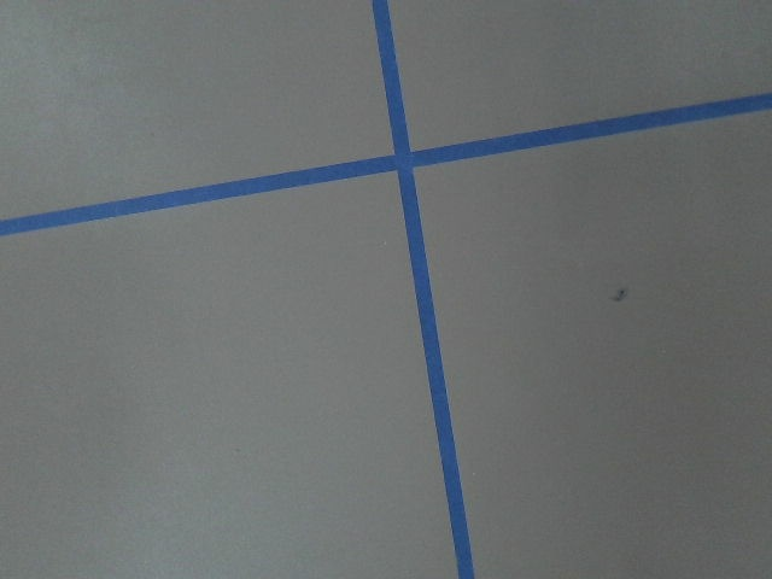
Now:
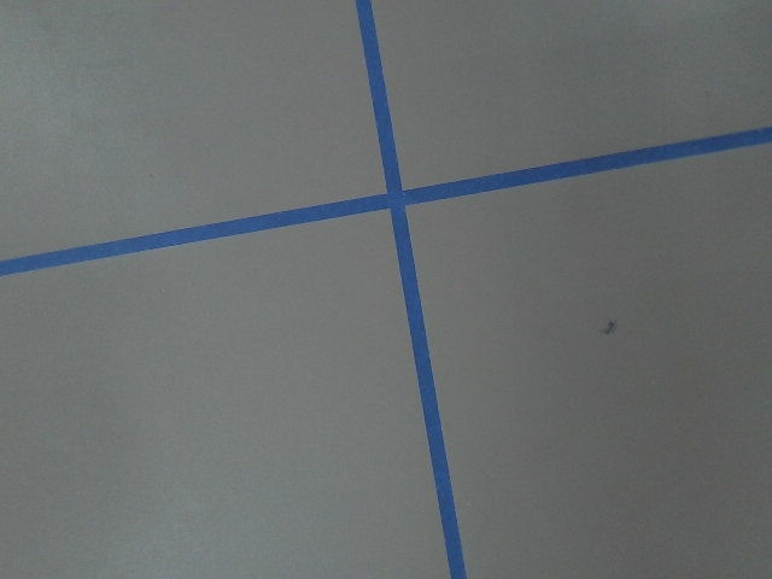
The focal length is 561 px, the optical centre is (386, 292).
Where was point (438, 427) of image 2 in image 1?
[444, 395]
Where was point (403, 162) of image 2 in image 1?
[411, 122]
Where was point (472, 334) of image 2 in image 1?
[480, 301]
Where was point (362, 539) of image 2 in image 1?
[365, 508]
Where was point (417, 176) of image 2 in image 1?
[426, 137]
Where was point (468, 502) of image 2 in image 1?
[473, 472]
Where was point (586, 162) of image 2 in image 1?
[601, 124]
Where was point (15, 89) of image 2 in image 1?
[12, 44]
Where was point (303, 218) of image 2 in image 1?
[307, 180]
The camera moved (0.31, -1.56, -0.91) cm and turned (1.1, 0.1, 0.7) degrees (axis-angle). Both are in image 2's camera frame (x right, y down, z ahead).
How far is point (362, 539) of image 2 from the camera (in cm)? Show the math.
In image 1: (365, 508)
Lens distortion: small
Corrected for the turn = (365, 508) rotated by (-1.1, -0.1, -0.7) degrees = (367, 521)
Parallax in y = 521 - 539 = -18 px
Pixels from centre = 521 - 292 = 229 px
Depth = (focal length × move down - pixels from centre × move ahead) / parallax = (561 × (-1.56) - 229 × (-0.91)) / (-18) = (-875.16 - (-208.39)) / (-18) = -666.77 / (-18) = 37.0 cm
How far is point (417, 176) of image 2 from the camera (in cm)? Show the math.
In image 1: (426, 137)
Lens distortion: small
Corrected for the turn = (426, 137) rotated by (-1.1, -0.1, -0.7) degrees = (423, 148)
Parallax in y = 148 - 176 = -28 px
Pixels from centre = 148 - 292 = -144 px
Depth = (focal length × move down - pixels from centre × move ahead) / parallax = (561 × (-1.56) - (-144) × (-0.91)) / (-28) = (-875.16 - 131.04) / (-28) = -1006.2 / (-28) = 35.9 cm
